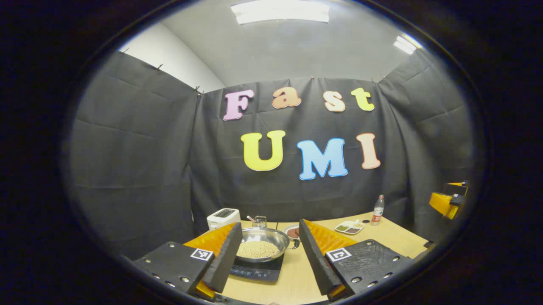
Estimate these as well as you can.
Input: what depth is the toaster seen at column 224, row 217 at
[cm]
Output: 64.6cm
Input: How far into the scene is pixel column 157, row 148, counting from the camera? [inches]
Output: 30.6in
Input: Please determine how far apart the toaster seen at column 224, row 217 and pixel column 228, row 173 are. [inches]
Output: 18.0in
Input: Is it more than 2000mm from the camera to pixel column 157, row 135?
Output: no
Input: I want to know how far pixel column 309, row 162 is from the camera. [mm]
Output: 965mm
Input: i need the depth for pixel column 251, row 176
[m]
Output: 1.009m
